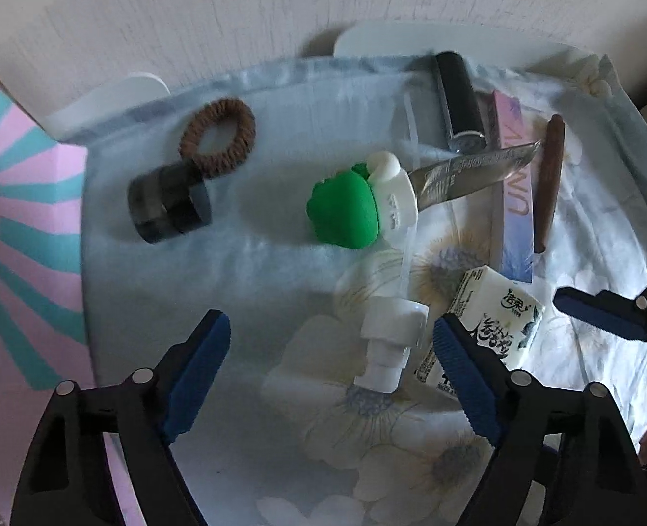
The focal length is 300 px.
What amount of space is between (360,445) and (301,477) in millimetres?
39

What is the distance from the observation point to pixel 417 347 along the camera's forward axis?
15.5 cm

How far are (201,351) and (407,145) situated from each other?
168 millimetres

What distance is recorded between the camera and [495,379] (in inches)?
2.87

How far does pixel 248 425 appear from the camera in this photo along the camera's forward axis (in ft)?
0.48

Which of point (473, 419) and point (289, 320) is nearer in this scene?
point (473, 419)

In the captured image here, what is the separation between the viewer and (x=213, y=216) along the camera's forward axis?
0.553ft

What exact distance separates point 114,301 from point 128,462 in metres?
0.14

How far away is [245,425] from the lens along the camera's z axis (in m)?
0.15

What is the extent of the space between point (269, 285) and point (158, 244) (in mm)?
76

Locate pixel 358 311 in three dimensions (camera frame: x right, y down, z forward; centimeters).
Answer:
(1.9, 2.7, 16.6)

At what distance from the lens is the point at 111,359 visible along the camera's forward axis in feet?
0.48

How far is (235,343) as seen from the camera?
0.16m

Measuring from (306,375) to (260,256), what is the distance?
0.236 feet

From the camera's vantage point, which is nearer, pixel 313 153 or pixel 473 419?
pixel 473 419

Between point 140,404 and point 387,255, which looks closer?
point 140,404

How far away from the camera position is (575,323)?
172 mm

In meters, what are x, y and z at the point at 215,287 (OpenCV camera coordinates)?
(-0.061, 0.014, 0.162)

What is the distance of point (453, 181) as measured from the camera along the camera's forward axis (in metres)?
0.15

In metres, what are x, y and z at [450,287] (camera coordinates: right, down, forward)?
(0.073, 0.014, 0.163)

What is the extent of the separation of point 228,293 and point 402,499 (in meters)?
0.17
